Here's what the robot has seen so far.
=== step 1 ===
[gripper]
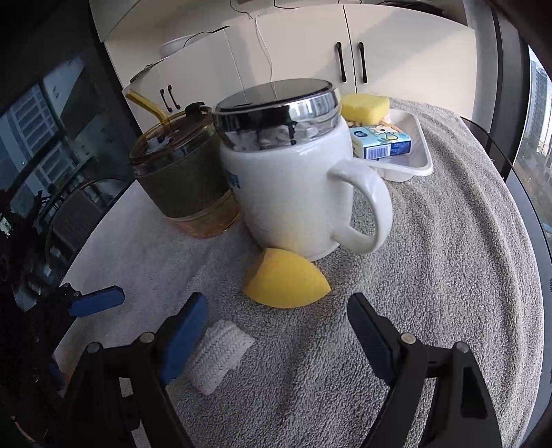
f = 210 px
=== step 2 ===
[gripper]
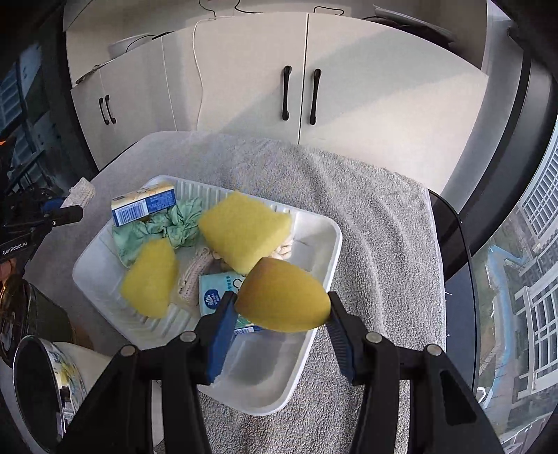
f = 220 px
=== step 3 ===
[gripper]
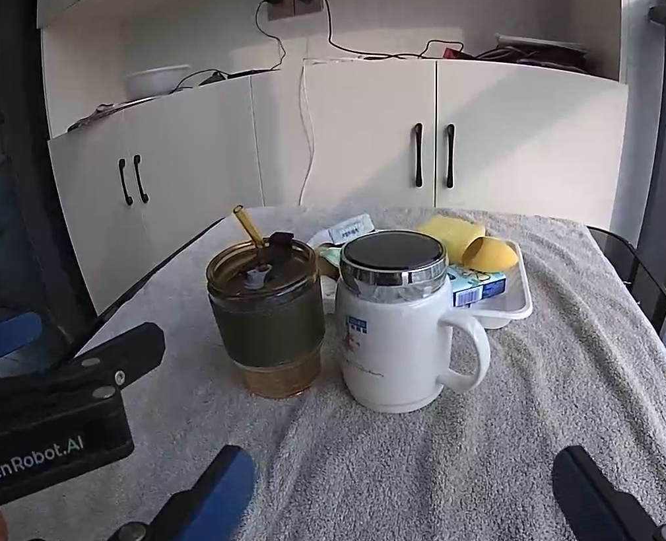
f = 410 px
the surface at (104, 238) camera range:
43 inches.
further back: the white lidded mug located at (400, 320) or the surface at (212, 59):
The surface at (212, 59).
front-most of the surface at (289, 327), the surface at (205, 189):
The surface at (289, 327).
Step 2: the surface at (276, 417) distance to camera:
5 inches.
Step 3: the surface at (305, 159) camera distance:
33 inches.
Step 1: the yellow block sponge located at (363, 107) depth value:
9 inches.
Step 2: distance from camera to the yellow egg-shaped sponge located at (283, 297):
4 inches.
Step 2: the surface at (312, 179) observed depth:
12 inches.
